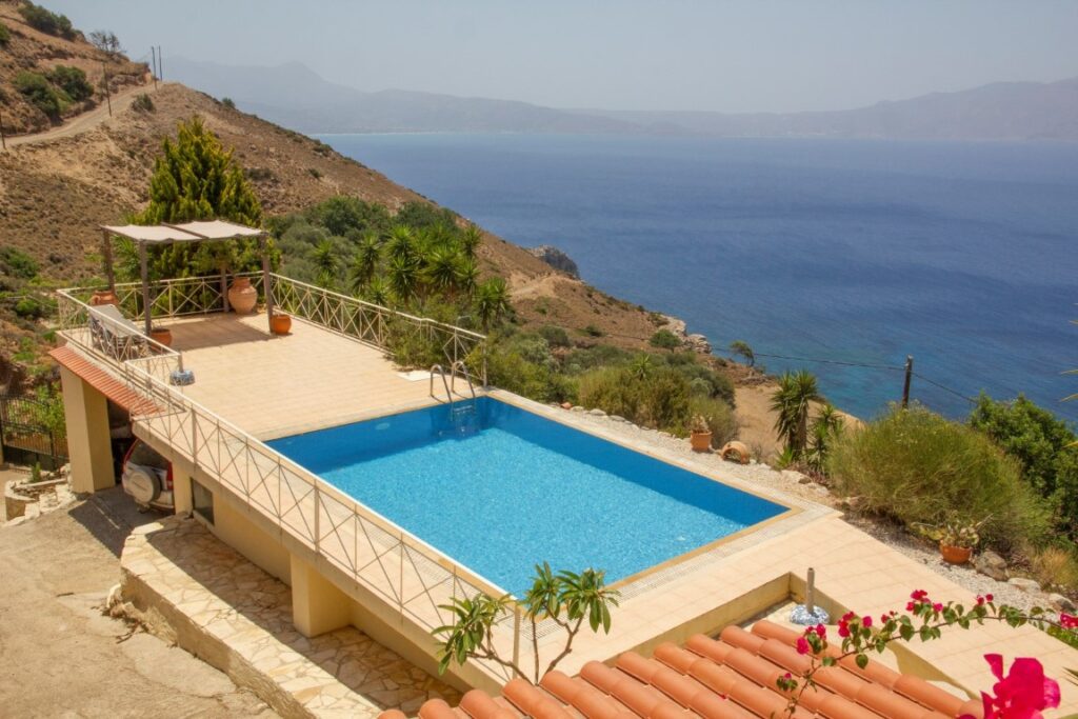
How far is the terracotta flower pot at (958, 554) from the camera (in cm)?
937.5
